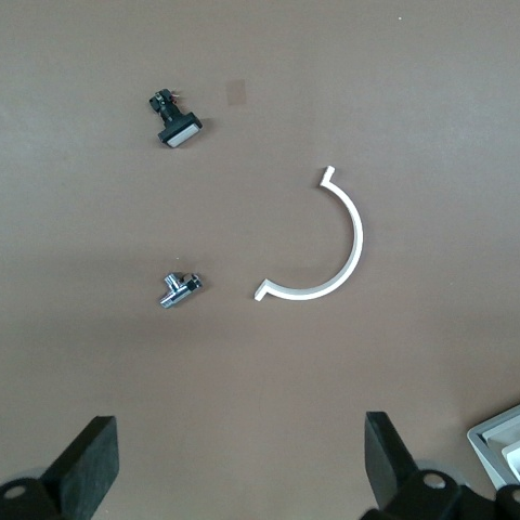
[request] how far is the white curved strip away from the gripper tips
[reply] 390 millimeters
